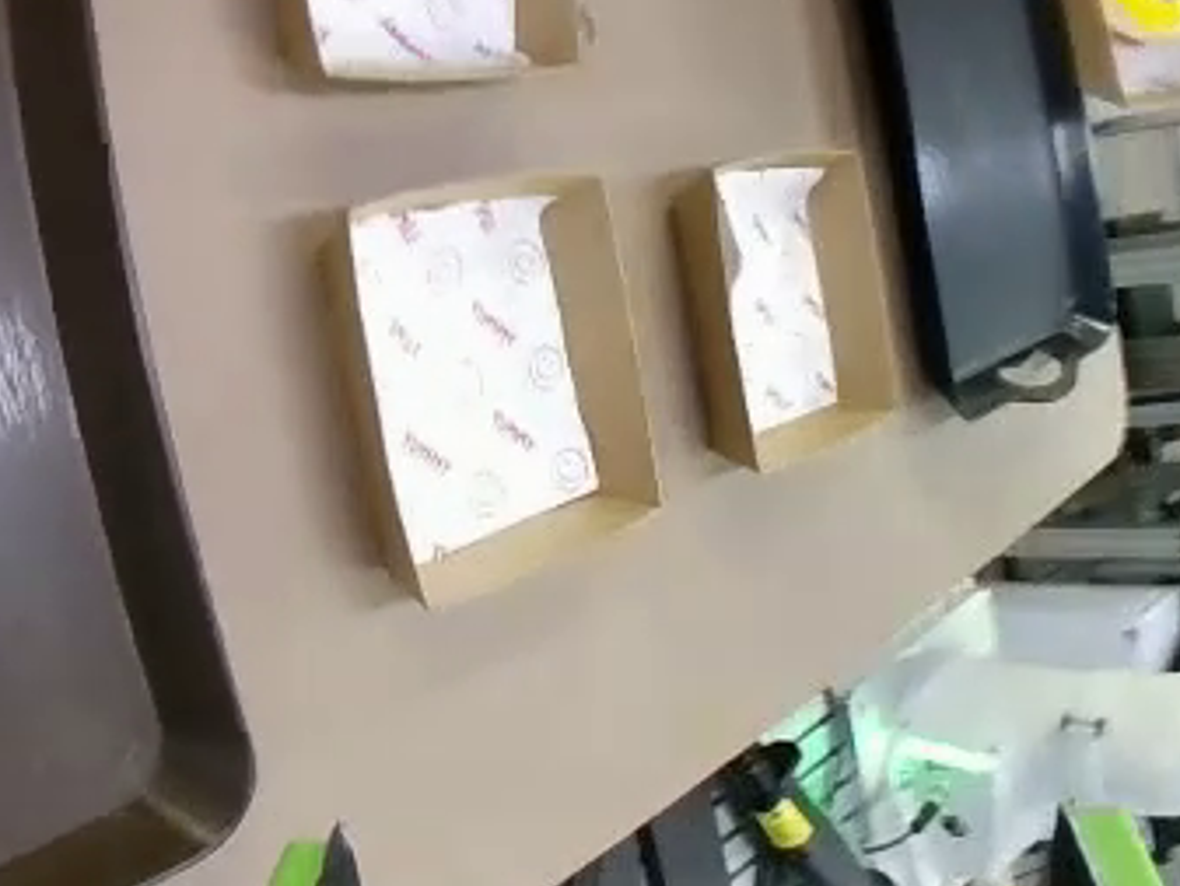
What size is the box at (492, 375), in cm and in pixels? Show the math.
Real size: about 15.0 cm
Opposite edges: (461, 188), (525, 571)
Size in the image = sqrt((525 - 461)^2 + (571 - 188)^2) = 388 px
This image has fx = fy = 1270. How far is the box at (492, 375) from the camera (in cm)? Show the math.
Depth = focal length * real size / size in the image = 1270 * 15.0 / 388 = 49.1 cm
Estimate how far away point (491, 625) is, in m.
0.494
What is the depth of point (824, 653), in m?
0.672
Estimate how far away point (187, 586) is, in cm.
36.4
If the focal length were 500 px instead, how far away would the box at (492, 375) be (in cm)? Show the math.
Depth = focal length * real size / size in the image = 500 * 15.0 / 388 = 19.3 cm
